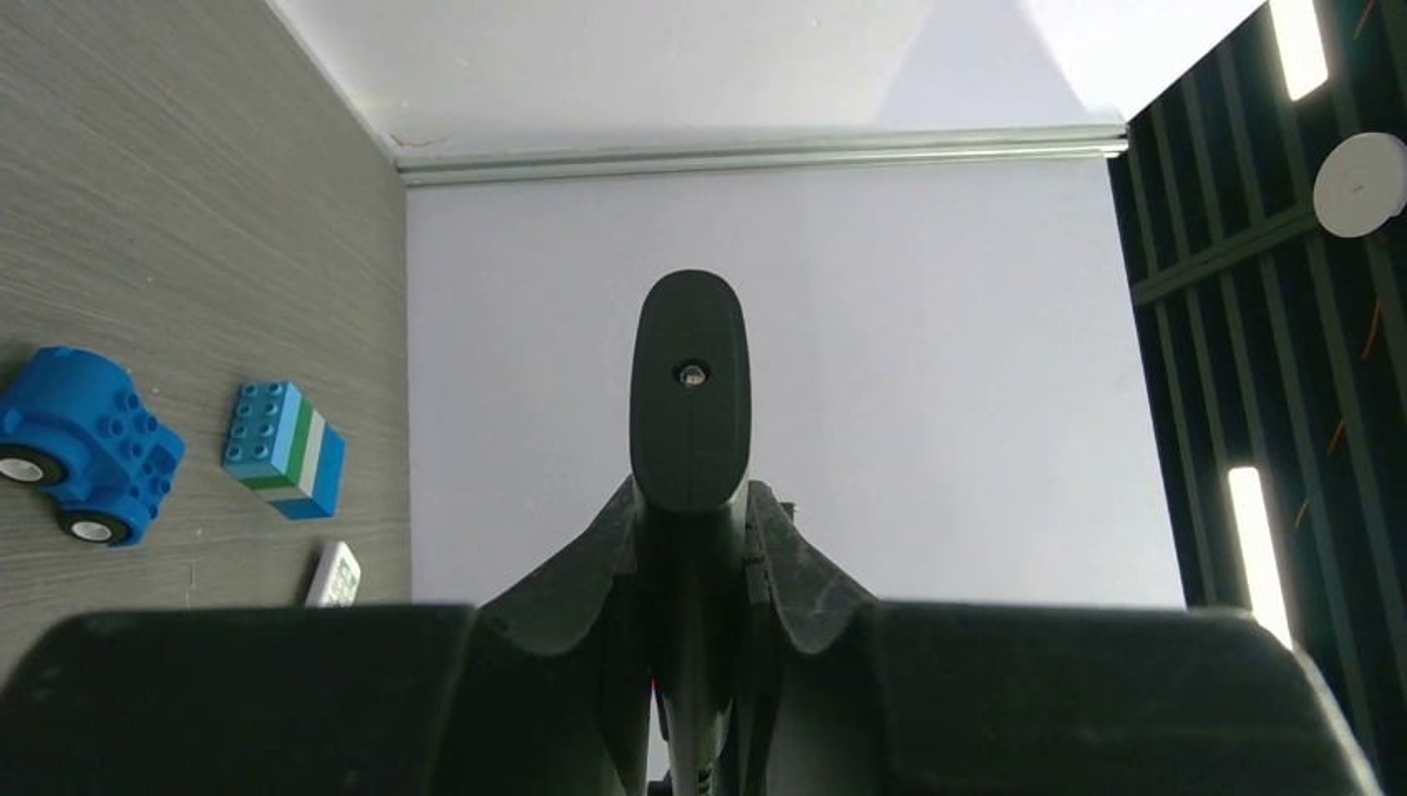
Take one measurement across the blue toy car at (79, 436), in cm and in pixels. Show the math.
Physical size: about 9.2 cm
Edge pixels: (13, 379), (160, 506)
Apparent size = sqrt((160 - 13)^2 + (506 - 379)^2) = 194 px
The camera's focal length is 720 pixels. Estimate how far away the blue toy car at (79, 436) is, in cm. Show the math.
Distance from the camera = focal length * physical size / apparent size = 720 * 9.2 / 194 = 34.1 cm
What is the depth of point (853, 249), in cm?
92.1
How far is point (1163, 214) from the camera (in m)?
2.446
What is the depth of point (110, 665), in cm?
3.3
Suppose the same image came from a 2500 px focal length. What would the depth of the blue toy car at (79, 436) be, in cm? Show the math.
Distance from the camera = focal length * physical size / apparent size = 2500 * 9.2 / 194 = 118.6 cm
